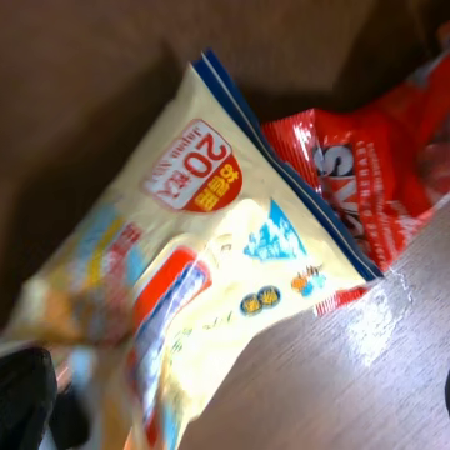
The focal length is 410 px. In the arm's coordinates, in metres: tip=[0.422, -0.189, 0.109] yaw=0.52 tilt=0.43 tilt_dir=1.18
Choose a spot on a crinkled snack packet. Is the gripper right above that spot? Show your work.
Crinkled snack packet: pixel (209, 249)
Where the gripper would land: (189, 286)
Gap right in the image ≈ 0.008 m
Gap up in the image ≈ 0.014 m
Image right, in the arm's axes = (cos(yaw), sin(yaw)) = (cos(0.52), sin(0.52)) = (0.868, 0.497)
Image up, in the arm's axes = (-sin(yaw), cos(yaw)) = (-0.497, 0.868)
Move = gap right · image right + gap up · image up = 0.008 · (0.868, 0.497) + 0.014 · (-0.497, 0.868) = (0.000, 0.016) m
Target = tip + move = (0.422, -0.189) + (0.000, 0.016) = (0.422, -0.173) m
Length of the move = √(0.000² + 0.016²) = 0.016 m
Lined up (within 0.02 m)? 0.016 < 0.02, so yes
